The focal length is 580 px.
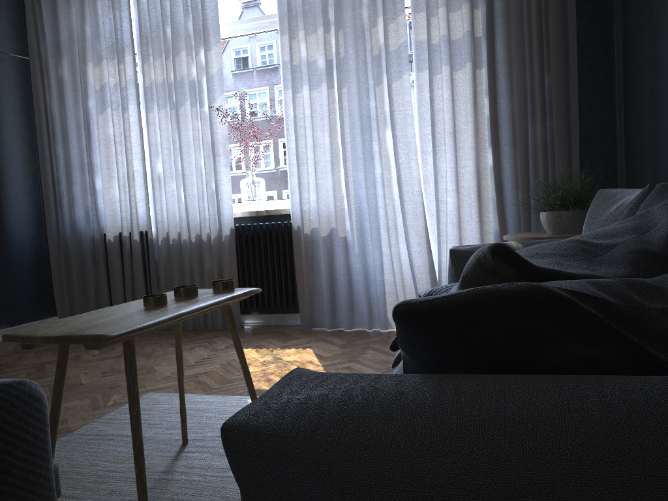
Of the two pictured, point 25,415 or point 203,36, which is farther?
point 203,36

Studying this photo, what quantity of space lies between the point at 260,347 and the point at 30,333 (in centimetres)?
225

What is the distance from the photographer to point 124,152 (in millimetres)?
4325

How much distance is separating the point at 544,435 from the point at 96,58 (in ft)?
14.9

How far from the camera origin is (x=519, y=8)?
3.36 metres

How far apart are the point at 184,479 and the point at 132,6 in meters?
4.07

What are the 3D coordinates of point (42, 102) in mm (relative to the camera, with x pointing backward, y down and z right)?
(-4449, -1213, -2245)

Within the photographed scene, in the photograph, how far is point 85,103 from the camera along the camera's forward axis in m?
4.32

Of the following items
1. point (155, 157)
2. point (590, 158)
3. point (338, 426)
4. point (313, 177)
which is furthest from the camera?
point (155, 157)

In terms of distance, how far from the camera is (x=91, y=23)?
424cm

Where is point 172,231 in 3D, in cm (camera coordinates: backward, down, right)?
(-418, -21, -117)

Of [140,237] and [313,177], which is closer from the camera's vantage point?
[313,177]

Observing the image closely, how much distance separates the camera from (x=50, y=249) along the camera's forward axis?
452cm

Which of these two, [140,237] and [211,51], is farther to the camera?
[140,237]

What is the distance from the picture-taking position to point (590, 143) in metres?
3.51

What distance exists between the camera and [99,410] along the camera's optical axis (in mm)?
2466

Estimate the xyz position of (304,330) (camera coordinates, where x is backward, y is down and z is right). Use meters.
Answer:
(-3.94, 0.48, -0.20)

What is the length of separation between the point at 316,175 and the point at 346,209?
0.30m

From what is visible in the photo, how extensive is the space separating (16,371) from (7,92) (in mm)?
2365

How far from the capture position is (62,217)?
14.9ft

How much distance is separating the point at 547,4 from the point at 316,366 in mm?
2466

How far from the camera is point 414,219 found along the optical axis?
3.62 m

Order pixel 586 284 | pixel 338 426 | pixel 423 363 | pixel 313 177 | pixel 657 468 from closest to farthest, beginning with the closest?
1. pixel 657 468
2. pixel 338 426
3. pixel 423 363
4. pixel 586 284
5. pixel 313 177
